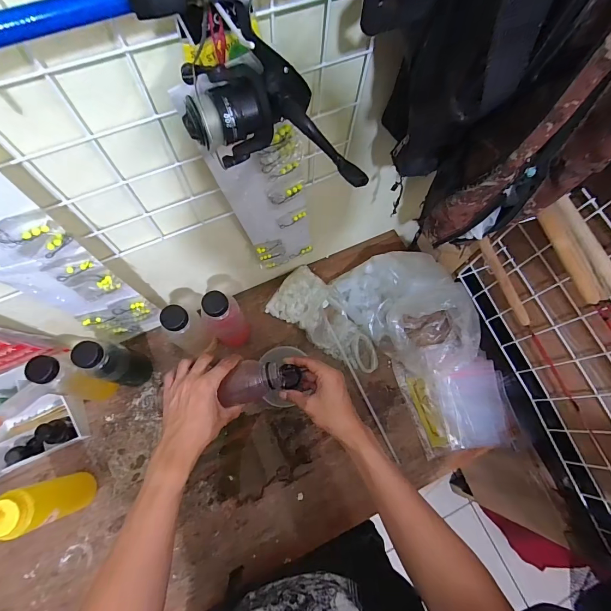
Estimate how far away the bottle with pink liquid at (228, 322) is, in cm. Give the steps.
Edge pixels: (209, 291), (239, 346)
Real size ≈ 11.5 cm
Apparent size = √((239 − 209)² + (346 − 291)²) = 63 px
Focal length ≈ 340 px
Depth = focal length × real size / apparent size = 340 × 11.5 / 63 = 62.1 cm
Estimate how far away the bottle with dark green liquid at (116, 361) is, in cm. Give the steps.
Edge pixels: (71, 349), (152, 376)
Real size ≈ 14.8 cm
Apparent size = √((152 − 71)² + (376 − 349)²) = 85 px
Depth = focal length × real size / apparent size = 340 × 14.8 / 85 = 59.2 cm
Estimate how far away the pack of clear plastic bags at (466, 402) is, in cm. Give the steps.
Edge pixels: (465, 364), (493, 447)
Real size ≈ 17.4 cm
Apparent size = √((493 − 465)² + (447 − 364)²) = 88 px
Depth = focal length × real size / apparent size = 340 × 17.4 / 88 = 67.2 cm
